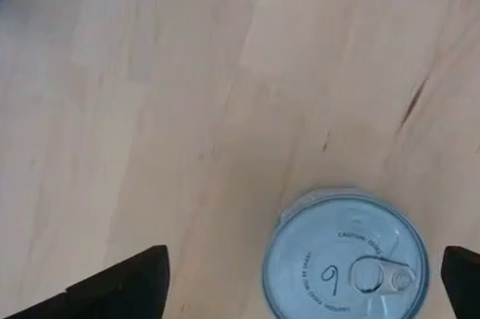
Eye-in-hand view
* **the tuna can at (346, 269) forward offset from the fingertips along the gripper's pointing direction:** 7 cm
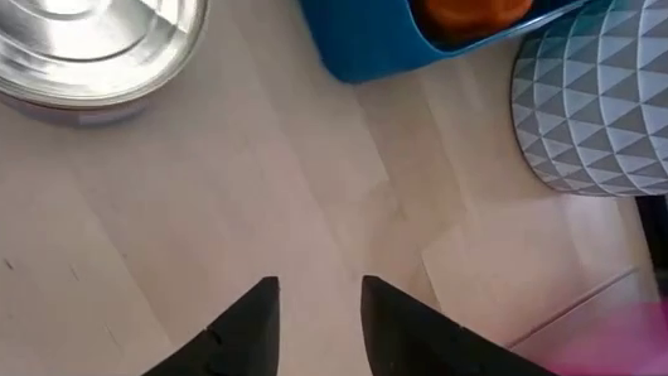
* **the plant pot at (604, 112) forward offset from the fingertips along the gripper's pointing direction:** 14 cm
